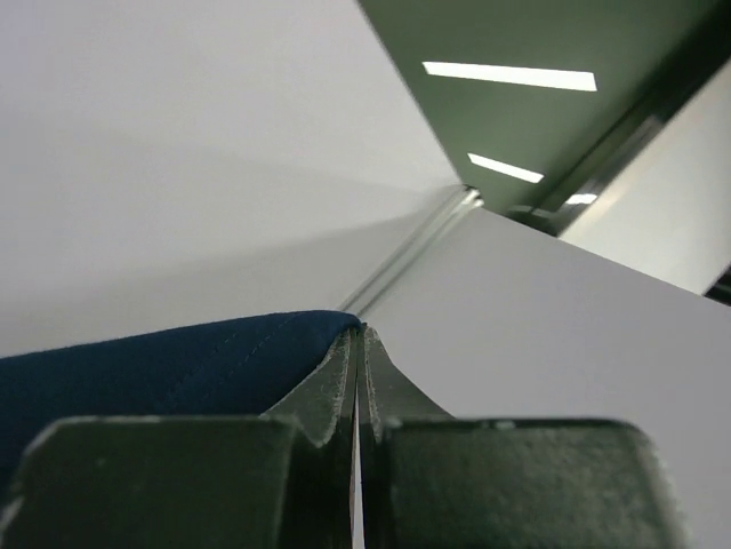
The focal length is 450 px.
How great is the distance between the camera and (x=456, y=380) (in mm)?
515

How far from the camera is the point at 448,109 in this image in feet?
2.86

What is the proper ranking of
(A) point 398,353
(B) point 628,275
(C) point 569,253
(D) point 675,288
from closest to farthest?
(D) point 675,288 → (B) point 628,275 → (C) point 569,253 → (A) point 398,353

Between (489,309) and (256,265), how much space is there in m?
0.30

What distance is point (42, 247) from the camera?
458 mm

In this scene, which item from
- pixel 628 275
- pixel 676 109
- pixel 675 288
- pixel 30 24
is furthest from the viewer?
pixel 676 109

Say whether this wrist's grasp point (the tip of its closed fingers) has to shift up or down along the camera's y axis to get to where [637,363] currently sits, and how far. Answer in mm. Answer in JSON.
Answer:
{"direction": "down", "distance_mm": 62}

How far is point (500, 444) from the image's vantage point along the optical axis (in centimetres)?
3.3

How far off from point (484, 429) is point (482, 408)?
477 millimetres

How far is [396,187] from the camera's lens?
633 mm

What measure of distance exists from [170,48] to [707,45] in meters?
1.33

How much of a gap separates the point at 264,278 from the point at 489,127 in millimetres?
609

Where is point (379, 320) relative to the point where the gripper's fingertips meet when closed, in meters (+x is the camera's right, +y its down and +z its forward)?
(0.025, 0.044, 0.493)

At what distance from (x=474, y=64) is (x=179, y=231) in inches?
25.75

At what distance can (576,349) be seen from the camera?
46.0 centimetres

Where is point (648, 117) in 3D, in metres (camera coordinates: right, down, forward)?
(0.690, -0.383, 1.070)

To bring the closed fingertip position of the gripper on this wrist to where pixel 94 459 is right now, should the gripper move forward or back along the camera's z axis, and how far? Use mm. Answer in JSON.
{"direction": "back", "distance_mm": 116}

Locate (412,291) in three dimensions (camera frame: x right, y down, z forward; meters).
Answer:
(0.071, 0.022, 0.641)

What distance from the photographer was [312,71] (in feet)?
1.70

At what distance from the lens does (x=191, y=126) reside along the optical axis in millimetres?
480

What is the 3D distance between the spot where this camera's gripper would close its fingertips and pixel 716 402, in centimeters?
38.1

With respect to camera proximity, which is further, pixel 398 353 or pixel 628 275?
pixel 398 353

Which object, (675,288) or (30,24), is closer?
(30,24)

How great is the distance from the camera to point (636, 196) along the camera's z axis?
3.604 feet

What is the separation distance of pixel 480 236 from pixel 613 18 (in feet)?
2.40

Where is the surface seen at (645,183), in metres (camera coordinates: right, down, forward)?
(0.702, -0.229, 1.099)

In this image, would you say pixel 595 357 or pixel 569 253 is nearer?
pixel 595 357
